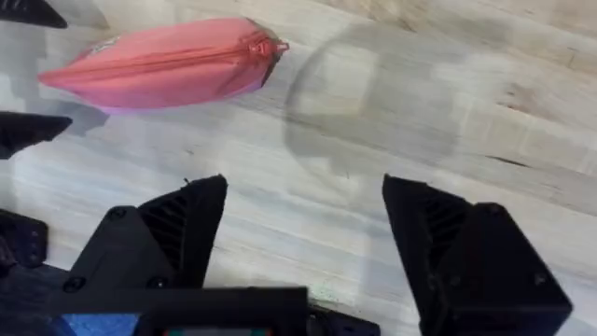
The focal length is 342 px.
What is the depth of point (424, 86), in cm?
38.8
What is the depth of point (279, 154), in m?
0.43
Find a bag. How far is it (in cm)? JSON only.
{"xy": [160, 64], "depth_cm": 32.2}
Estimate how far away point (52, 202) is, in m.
0.48
